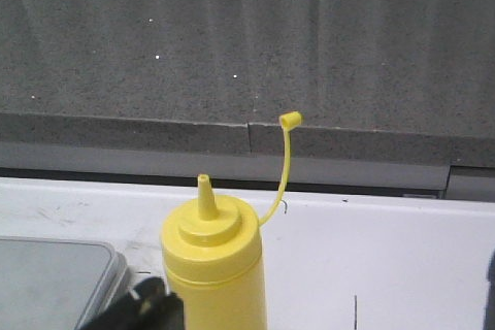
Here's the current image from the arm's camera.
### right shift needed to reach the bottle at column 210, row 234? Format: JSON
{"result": false}

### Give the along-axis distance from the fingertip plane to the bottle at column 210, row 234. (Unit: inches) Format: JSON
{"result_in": 6.5}

